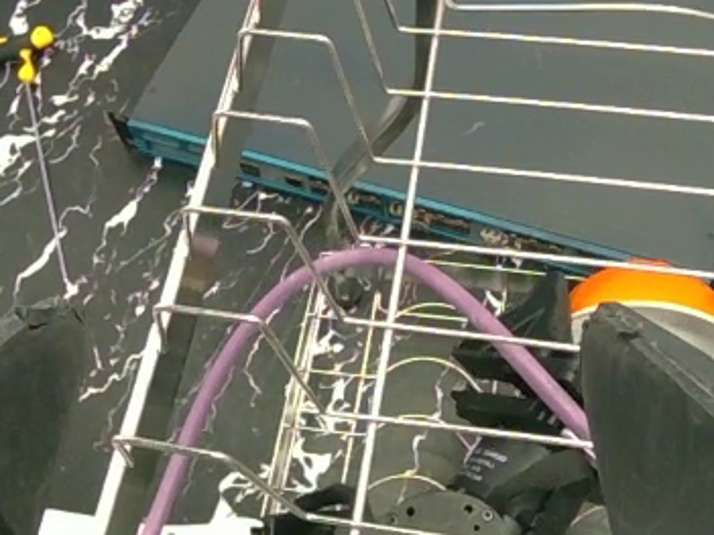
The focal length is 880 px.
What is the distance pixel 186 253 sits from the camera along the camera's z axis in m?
0.239

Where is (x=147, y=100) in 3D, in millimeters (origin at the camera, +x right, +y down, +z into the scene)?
(-163, -131, 684)

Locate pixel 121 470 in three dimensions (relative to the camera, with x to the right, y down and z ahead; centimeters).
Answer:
(-5.5, 4.7, 21.1)

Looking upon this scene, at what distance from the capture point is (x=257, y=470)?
58.7 centimetres

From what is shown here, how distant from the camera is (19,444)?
0.125 meters

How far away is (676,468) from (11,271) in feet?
2.099

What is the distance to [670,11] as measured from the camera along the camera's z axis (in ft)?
2.267

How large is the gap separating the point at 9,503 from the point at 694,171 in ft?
1.923

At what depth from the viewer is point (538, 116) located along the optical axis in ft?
2.143

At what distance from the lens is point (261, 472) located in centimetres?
58.7

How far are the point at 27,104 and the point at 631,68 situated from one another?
498 mm

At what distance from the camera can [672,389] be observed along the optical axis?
10.6cm

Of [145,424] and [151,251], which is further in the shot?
[151,251]

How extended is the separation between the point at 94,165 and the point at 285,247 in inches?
7.02

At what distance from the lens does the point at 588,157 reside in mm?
634

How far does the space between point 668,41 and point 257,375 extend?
15.98 inches

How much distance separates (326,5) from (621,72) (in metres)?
0.245

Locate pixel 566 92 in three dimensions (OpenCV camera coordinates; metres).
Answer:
(0.160, -0.134, 0.662)

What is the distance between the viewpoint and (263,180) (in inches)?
26.73

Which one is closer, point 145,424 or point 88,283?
point 145,424

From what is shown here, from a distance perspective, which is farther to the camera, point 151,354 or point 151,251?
point 151,251
